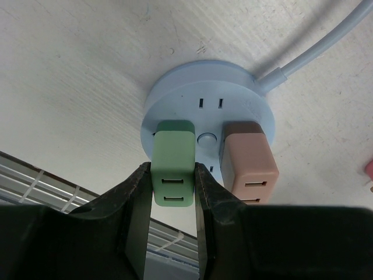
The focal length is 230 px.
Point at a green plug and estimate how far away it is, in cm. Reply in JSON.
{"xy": [173, 157], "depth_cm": 13.7}
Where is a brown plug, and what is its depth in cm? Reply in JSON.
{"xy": [249, 154], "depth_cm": 13.7}
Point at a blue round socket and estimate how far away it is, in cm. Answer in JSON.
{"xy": [204, 81], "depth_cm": 14.1}
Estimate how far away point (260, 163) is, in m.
0.133
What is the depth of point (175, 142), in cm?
14.5
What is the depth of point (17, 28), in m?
0.147
